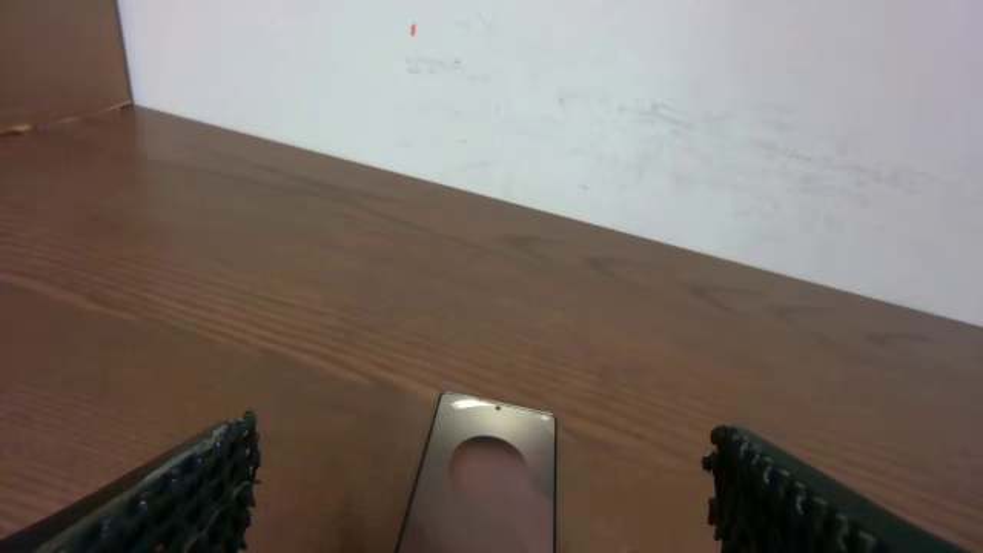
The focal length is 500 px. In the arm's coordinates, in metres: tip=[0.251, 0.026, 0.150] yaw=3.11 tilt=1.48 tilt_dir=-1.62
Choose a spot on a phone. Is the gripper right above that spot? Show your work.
Phone: at (483, 500)
Spot straight below the gripper: below the picture
Gap right in the picture ≈ 0.029 m
Gap up in the picture ≈ 0.103 m
Picture right, in the arm's axes = (cos(yaw), sin(yaw)) = (cos(3.11), sin(3.11)) = (-1.000, 0.032)
Picture up, in the arm's axes = (-sin(yaw), cos(yaw)) = (-0.032, -1.000)
Move = gap right × picture right + gap up × picture up = 0.029 × (-1.000, 0.032) + 0.103 × (-0.032, -1.000) = (-0.032, -0.102) m
Goal = tip + move = (0.251, 0.026) + (-0.032, -0.102) = (0.219, -0.076) m
Length of the move = √((-0.032)² + (-0.102)²) = 0.107 m
Lined up (within 0.02 m)? 0.107 ≥ 0.02, so no
